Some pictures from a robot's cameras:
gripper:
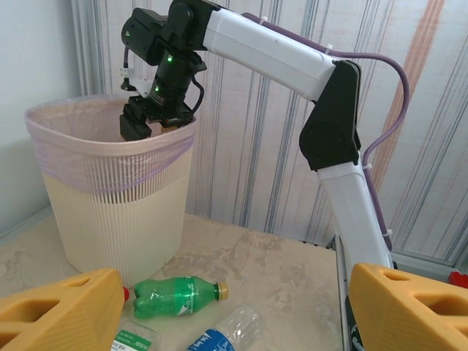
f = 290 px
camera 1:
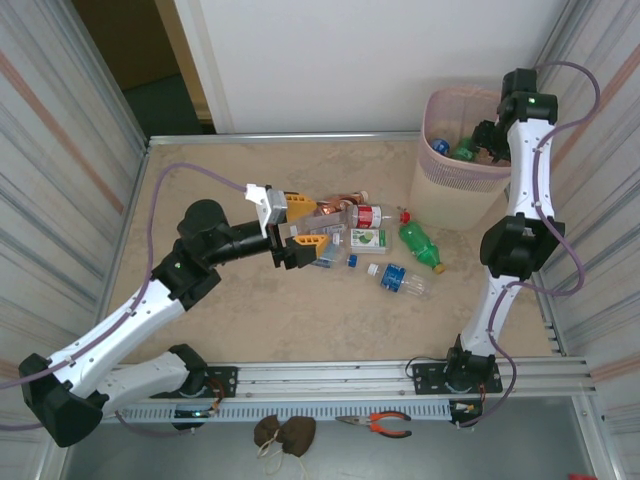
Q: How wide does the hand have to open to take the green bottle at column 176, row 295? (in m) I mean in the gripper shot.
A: 0.061
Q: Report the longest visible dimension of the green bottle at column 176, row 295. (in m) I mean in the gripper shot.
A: 0.160
